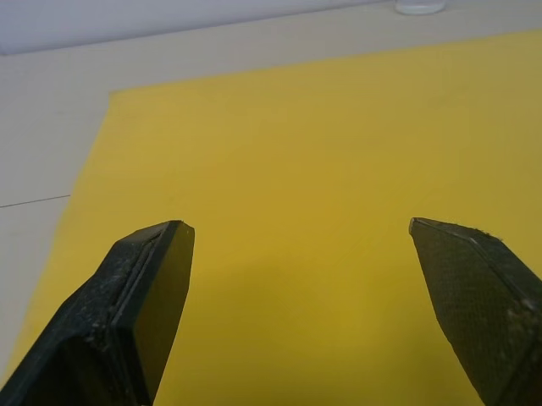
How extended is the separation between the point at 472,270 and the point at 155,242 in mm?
69

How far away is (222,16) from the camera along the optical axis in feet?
1.63

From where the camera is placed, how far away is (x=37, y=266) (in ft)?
0.55

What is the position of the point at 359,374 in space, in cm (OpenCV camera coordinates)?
(2.2, 4.1, 8.1)

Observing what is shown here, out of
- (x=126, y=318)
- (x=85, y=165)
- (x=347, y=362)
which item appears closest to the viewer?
(x=126, y=318)

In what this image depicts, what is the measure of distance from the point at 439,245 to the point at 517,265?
0.02m

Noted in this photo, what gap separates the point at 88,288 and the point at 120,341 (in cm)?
1.3

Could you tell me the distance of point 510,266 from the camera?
0.214ft

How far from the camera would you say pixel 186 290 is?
9.0 centimetres

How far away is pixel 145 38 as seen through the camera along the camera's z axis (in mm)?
487

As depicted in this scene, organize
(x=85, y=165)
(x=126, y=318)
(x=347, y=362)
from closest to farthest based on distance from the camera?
(x=126, y=318) → (x=347, y=362) → (x=85, y=165)

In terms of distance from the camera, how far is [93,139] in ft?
0.86

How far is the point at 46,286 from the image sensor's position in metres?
0.15

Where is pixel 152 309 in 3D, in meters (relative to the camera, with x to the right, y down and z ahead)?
(-0.023, 0.020, 0.064)

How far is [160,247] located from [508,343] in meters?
0.07

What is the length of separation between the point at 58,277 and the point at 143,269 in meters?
0.12

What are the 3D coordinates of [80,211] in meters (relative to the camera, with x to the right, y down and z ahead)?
(-0.110, 0.003, 0.192)

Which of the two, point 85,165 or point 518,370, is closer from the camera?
point 518,370

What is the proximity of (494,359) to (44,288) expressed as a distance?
17.2 centimetres

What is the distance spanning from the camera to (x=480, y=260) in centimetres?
6.8

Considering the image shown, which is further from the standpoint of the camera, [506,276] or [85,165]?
[85,165]

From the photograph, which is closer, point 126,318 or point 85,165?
point 126,318

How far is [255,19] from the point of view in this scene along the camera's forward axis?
0.50 metres
